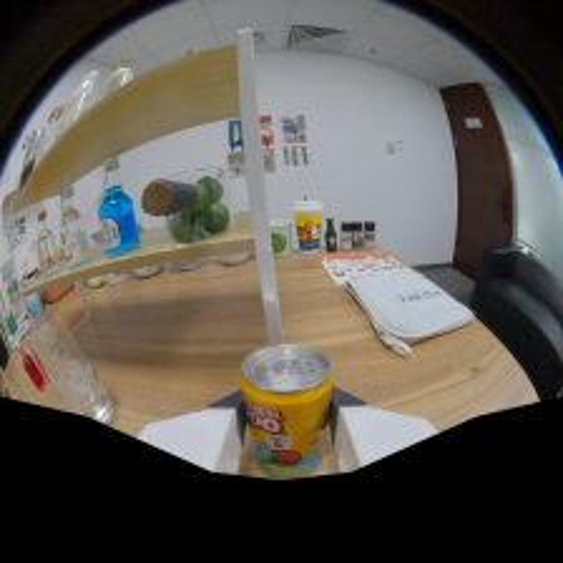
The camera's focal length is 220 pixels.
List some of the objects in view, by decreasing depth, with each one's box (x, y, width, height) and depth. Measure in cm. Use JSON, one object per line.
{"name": "small spice bottle", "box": [352, 221, 12, 28], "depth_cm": 60.9}
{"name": "small spice bottle", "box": [339, 221, 13, 30], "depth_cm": 60.7}
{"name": "white green cup", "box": [269, 219, 23, 37], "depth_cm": 57.3}
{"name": "white fabric pouch", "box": [347, 269, 128, 88], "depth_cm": 29.6}
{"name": "blue liquid bottle", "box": [98, 158, 43, 98], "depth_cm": 14.9}

